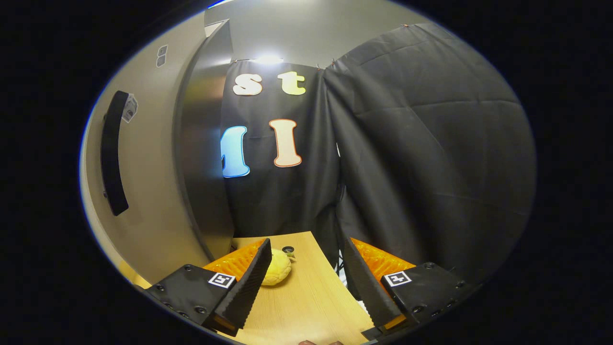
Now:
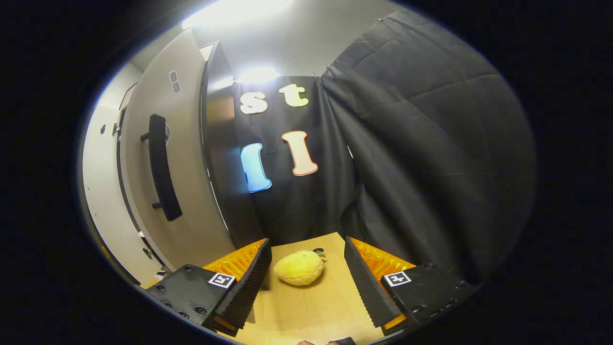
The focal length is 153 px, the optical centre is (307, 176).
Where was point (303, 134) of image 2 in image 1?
[293, 124]
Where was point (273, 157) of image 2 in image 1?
[256, 143]
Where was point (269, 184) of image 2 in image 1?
[247, 171]
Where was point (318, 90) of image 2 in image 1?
[318, 81]
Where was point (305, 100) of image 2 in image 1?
[302, 90]
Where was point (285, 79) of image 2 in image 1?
[286, 65]
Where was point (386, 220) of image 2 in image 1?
[362, 225]
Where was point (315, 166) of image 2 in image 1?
[298, 159]
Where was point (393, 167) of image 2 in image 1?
[380, 173]
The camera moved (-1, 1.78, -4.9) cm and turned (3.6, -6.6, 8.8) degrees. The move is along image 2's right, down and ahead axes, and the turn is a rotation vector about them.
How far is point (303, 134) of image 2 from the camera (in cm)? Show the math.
Same point in image 1: (293, 124)
Lens distortion: too large to triangulate
Depth ≈ 95.2 cm
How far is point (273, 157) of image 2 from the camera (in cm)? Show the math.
Same point in image 1: (256, 143)
Lens distortion: small
With the camera's turn undone = (256, 143) rotated by (-3.6, 6.6, -8.8) degrees = (272, 160)
Shift in y = 160 - 157 = 3 px, too small to triangulate
Depth ≈ 87.1 cm
